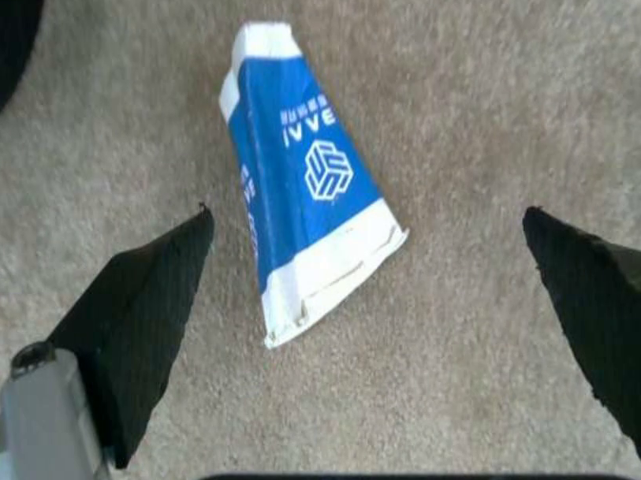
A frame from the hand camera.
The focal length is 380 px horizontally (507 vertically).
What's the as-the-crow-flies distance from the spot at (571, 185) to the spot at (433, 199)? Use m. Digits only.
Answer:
0.078
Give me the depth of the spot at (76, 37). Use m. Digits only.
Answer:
0.269
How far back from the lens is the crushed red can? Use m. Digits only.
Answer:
Not in frame.
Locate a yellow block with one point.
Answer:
Not in frame.
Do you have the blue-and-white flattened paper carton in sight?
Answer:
Yes.
